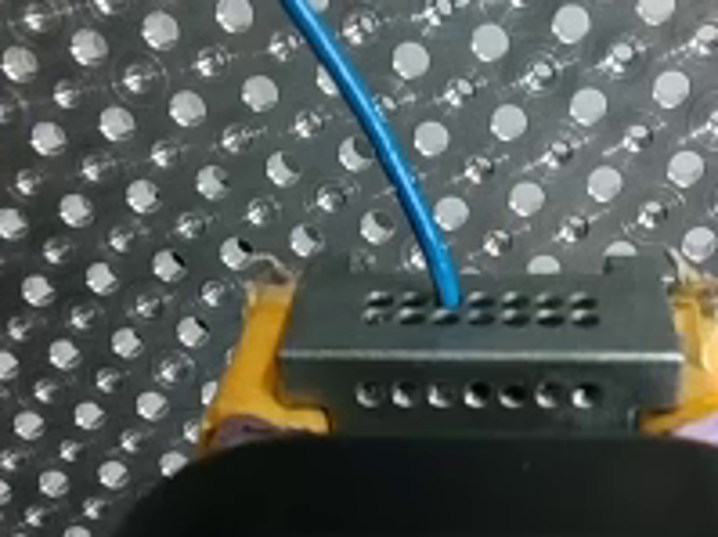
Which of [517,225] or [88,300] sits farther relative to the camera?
[88,300]

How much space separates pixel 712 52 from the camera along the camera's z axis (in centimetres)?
24.5

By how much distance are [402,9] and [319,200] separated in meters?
0.055

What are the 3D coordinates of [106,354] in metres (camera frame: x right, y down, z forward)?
(-0.071, 0.025, 0.317)

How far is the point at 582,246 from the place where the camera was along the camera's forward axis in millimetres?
271

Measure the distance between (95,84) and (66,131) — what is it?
0.052 feet

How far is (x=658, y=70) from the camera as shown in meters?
0.250

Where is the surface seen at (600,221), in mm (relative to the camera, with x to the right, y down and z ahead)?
(61, -12, 267)

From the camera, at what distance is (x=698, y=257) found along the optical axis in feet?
0.867

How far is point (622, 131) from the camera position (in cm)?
25.8

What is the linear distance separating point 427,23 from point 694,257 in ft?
0.290

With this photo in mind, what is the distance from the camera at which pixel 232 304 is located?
0.302 meters

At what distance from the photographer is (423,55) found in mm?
263

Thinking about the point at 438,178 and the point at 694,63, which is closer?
the point at 694,63

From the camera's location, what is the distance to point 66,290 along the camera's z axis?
31.2 centimetres

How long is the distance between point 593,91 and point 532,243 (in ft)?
0.138

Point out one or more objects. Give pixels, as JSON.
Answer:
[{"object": "blue cable", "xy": [319, 41]}, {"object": "dark connector", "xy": [474, 336]}]
